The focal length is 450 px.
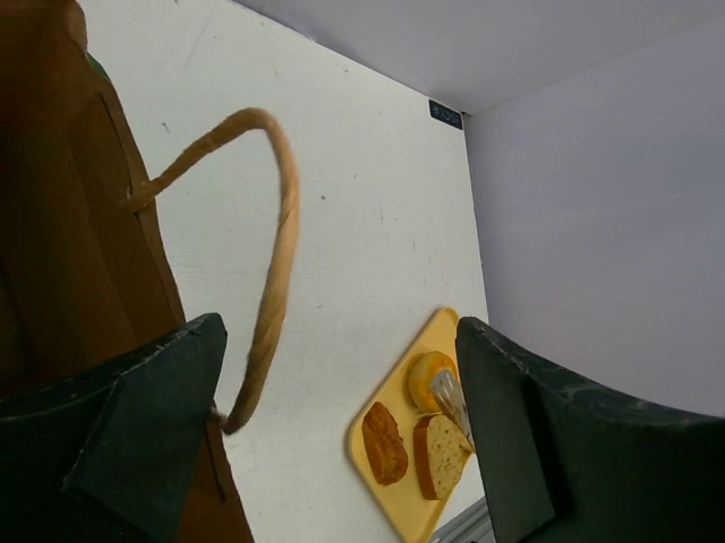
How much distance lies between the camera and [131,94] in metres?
0.416

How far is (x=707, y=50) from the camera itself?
646 millimetres

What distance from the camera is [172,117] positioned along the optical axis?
44.2cm

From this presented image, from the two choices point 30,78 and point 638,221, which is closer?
point 30,78

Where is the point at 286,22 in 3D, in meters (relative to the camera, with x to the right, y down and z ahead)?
(-0.087, -0.327, 0.567)

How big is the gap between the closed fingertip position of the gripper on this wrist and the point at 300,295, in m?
0.382

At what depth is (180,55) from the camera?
45.7cm

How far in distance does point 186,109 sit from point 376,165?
0.952 feet

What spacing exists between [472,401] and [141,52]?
1.509 ft

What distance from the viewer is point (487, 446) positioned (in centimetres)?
11.5

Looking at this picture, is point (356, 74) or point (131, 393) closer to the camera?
point (131, 393)

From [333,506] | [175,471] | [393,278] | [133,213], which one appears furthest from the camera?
[393,278]

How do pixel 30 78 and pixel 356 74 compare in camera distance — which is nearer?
pixel 30 78

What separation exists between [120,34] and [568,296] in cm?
75.1

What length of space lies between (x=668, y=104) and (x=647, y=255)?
0.764ft

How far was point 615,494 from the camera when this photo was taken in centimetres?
6.1

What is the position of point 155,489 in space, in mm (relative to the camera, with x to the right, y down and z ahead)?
(-46, 49, 102)

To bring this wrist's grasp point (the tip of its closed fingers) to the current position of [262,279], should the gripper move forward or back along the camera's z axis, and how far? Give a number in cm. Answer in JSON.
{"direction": "forward", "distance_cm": 34.3}

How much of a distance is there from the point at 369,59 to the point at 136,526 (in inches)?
27.27

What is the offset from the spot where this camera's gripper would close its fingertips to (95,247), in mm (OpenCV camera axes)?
(-102, -29, 33)

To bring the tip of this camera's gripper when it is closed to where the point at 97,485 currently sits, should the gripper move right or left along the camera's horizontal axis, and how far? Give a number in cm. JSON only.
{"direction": "left", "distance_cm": 4.1}

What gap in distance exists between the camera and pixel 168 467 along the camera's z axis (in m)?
0.108

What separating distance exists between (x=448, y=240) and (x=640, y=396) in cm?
40.1

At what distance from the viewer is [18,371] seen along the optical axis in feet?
1.074

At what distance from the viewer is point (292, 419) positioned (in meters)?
0.496

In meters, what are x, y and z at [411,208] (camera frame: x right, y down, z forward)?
(0.092, -0.107, 0.708)

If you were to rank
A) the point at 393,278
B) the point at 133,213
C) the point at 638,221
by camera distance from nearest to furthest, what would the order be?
the point at 133,213 < the point at 393,278 < the point at 638,221
